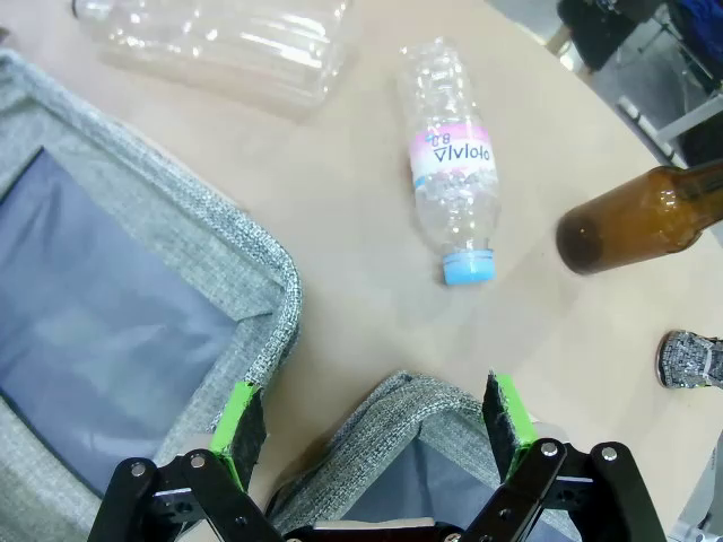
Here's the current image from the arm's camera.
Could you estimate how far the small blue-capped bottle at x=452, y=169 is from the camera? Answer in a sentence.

The small blue-capped bottle at x=452, y=169 has a depth from the camera of 23.2 centimeters.

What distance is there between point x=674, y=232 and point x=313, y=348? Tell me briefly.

Between point x=674, y=232 and point x=313, y=348, the distance is 23.7 centimeters.

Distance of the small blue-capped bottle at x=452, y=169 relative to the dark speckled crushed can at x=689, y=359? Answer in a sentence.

The distance from the dark speckled crushed can at x=689, y=359 to the small blue-capped bottle at x=452, y=169 is 26.2 centimeters.

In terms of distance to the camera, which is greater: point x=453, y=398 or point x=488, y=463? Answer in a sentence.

Of point x=453, y=398 and point x=488, y=463, the camera is farther from point x=488, y=463.

